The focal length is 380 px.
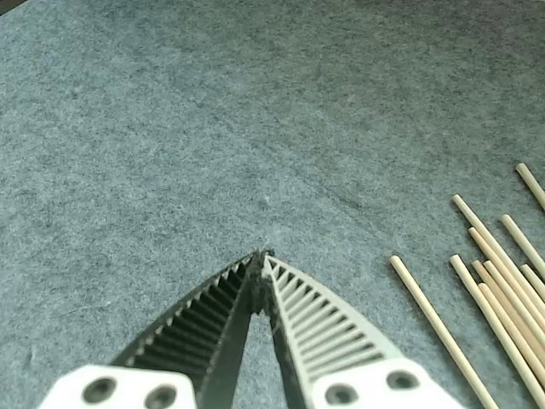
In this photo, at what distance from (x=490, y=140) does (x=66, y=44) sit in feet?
1.110

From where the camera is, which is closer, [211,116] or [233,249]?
[233,249]

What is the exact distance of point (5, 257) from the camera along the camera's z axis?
22.7 centimetres

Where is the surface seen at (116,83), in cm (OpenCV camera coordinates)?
(-12.0, -9.3, 29.8)

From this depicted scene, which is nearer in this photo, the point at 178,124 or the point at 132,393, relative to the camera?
the point at 132,393

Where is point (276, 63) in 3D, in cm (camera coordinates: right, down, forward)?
(0.3, -11.4, 31.2)

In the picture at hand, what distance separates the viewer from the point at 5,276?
222 millimetres

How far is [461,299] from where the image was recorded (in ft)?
0.718

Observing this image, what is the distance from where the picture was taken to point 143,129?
0.276 meters

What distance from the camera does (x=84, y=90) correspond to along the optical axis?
29.3 centimetres

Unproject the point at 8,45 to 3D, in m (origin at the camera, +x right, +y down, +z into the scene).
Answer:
(-0.218, -0.132, 0.317)

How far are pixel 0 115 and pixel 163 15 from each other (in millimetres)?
155

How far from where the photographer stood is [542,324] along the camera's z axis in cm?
20.8

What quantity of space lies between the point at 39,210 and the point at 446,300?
0.823 ft

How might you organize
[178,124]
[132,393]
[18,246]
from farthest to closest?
[178,124] → [18,246] → [132,393]

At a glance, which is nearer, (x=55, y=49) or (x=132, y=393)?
(x=132, y=393)

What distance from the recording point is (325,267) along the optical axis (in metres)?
0.227

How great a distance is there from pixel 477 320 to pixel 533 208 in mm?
90

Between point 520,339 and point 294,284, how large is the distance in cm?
16.2

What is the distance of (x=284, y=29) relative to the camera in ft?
1.091

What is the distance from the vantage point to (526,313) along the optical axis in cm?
20.9

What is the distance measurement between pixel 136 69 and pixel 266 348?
0.234 metres

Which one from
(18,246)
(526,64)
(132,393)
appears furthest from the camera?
(526,64)
